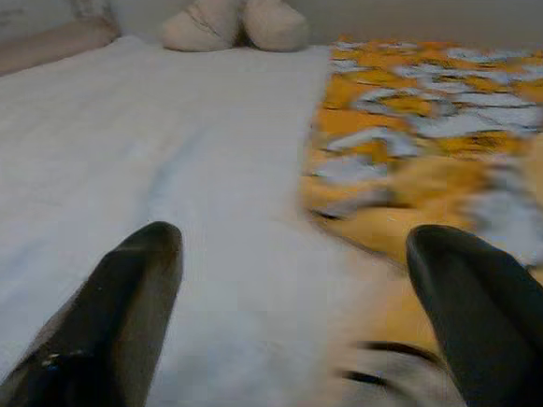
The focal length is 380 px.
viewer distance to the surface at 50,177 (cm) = 48.0
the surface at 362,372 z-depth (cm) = 25.2
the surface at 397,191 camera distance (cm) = 35.6
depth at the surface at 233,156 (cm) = 52.9
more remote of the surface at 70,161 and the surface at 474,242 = surface at 70,161
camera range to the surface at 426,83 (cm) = 84.1
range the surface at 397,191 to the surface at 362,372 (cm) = 17.1
